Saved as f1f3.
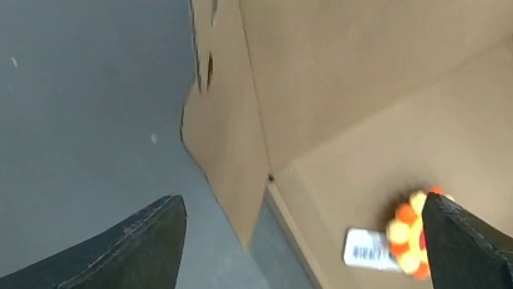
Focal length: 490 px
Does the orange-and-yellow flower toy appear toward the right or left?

Right

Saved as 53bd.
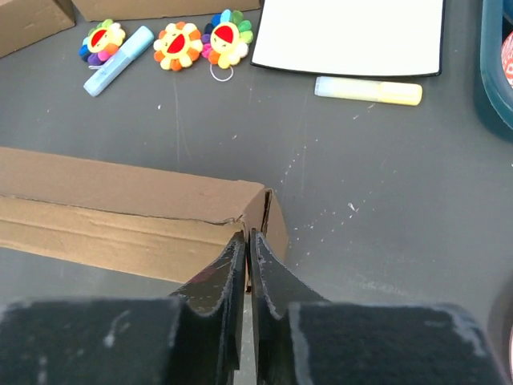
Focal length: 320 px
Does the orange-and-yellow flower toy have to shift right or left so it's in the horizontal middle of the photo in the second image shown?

Right

